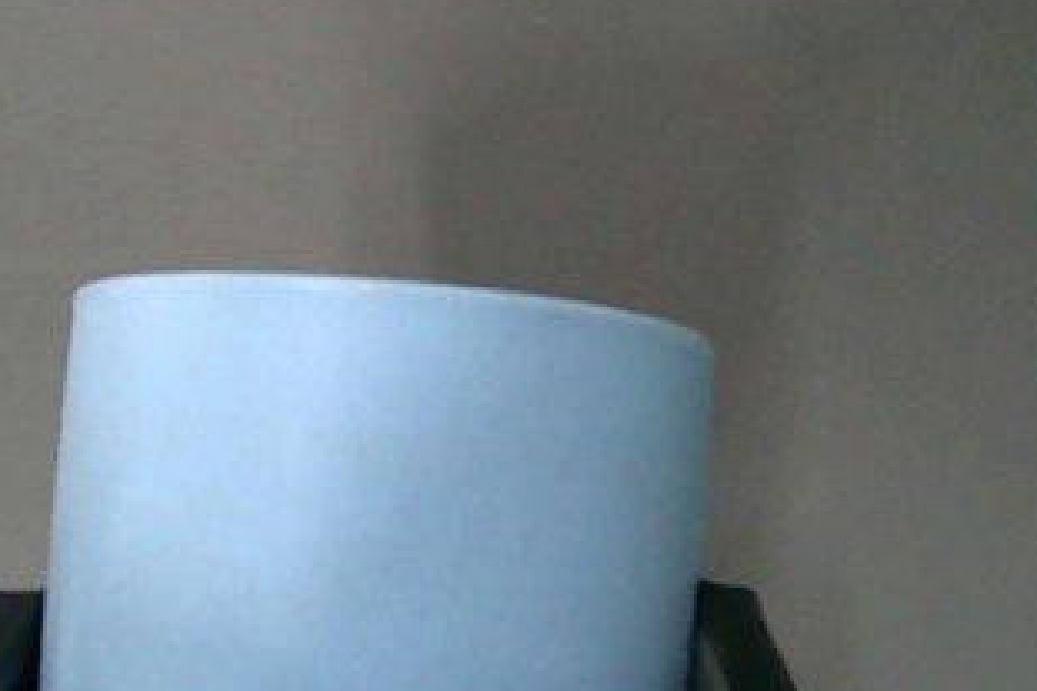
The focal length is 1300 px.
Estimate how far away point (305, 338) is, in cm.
11.5
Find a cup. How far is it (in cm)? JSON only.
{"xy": [378, 525], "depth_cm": 11.3}
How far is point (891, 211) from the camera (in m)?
0.26
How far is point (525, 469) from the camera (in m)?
0.12
